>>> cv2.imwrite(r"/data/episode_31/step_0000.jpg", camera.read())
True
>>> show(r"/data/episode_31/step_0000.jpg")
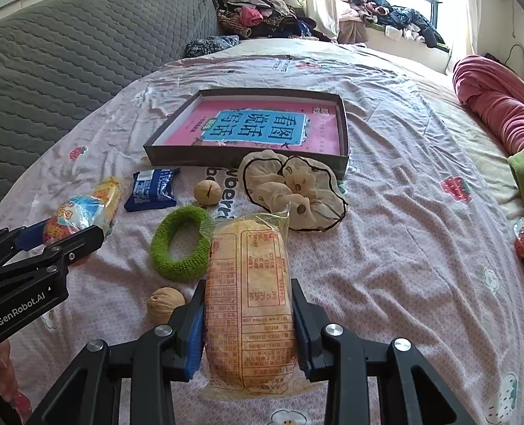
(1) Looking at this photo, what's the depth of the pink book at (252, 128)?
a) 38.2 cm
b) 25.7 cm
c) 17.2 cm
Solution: a) 38.2 cm
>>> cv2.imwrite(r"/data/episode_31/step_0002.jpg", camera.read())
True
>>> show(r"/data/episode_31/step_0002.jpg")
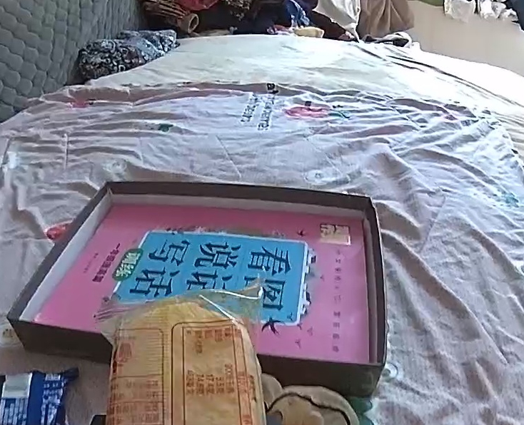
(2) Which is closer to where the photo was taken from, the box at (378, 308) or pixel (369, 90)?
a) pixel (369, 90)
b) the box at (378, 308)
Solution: b) the box at (378, 308)
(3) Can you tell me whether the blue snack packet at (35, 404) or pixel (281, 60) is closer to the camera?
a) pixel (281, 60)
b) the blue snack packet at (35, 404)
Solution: b) the blue snack packet at (35, 404)
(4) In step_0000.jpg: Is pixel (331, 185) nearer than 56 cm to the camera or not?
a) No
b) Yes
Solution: b) Yes
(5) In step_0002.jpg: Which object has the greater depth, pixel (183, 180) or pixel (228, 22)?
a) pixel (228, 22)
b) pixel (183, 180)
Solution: a) pixel (228, 22)
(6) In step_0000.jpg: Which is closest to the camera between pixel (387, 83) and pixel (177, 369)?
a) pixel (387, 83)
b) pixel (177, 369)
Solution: b) pixel (177, 369)
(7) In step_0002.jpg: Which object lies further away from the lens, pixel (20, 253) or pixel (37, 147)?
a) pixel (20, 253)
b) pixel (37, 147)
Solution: b) pixel (37, 147)
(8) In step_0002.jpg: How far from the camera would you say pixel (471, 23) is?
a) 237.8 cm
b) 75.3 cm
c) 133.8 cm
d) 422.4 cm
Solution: a) 237.8 cm
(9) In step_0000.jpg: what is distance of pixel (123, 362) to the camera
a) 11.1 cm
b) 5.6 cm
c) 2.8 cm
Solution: b) 5.6 cm
